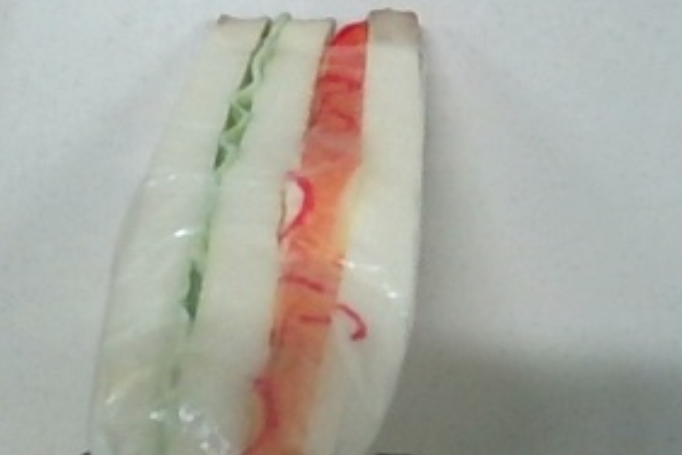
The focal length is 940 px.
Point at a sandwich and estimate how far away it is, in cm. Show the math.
Position in the image: (269, 332)
Edge pixels: (95, 376), (389, 400)
Span in pixels = √((389 - 95)² + (400 - 376)²) = 295 px
True span ≈ 4.3 cm
Depth = focal length × true span / span in pixels = 940 × 4.3 / 295 = 13.7 cm
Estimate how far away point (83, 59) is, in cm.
22.1
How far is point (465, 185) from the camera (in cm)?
21.6
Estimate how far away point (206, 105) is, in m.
0.169
